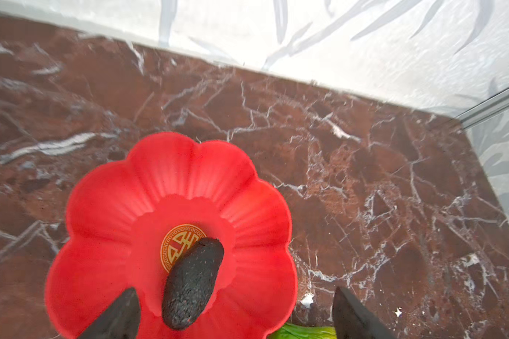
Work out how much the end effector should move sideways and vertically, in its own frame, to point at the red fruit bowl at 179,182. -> Shift 70 mm to the left and 82 mm down.
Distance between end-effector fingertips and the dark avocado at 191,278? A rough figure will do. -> My estimate: 172 mm.
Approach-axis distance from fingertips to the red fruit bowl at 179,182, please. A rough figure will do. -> The red fruit bowl at 179,182 is 218 mm ahead.
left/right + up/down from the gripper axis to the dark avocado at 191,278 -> In gripper coordinates, pointing the fingers straight at the dark avocado at 191,278 calls for a shift of 42 mm to the left and 123 mm down.
